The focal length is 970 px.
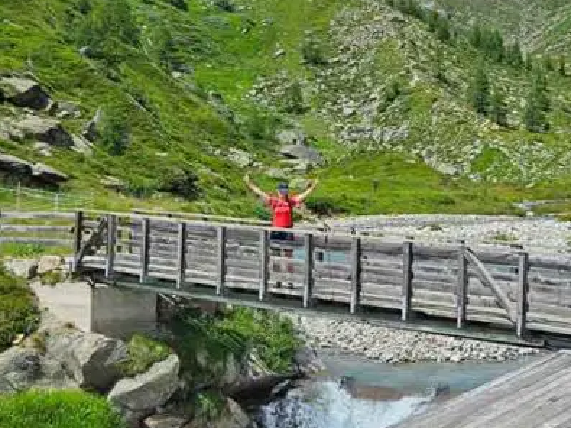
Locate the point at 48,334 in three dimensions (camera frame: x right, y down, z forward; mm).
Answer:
(-6415, 3278, 28837)

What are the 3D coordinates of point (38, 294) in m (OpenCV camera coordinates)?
(-7.10, 2.28, 30.51)

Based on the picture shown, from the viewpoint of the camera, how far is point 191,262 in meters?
29.6

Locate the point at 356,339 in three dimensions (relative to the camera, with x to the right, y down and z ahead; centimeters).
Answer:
(310, 520, 4135)

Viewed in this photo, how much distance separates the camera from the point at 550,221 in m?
65.8

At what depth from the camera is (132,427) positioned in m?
27.4

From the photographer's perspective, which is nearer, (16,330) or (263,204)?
(16,330)

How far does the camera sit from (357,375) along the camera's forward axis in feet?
119

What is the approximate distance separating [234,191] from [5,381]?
49578 millimetres

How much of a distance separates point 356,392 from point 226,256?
8388 millimetres

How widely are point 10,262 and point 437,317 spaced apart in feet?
49.5

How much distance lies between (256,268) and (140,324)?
5.22m

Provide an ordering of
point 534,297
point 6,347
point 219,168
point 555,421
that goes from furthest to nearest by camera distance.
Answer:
point 219,168
point 6,347
point 534,297
point 555,421

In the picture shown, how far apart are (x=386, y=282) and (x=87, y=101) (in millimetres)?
58643

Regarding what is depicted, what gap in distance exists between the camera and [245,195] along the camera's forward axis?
74508 mm

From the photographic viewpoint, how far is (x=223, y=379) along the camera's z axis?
102 feet

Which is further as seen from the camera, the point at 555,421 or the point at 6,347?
the point at 6,347

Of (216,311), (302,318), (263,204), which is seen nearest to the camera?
(216,311)

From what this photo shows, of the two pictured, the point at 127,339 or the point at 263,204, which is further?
the point at 263,204

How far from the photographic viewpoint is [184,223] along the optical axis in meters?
29.3

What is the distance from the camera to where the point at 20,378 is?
27030mm

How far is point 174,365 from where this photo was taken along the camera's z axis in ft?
96.1

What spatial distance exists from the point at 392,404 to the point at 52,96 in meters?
51.2
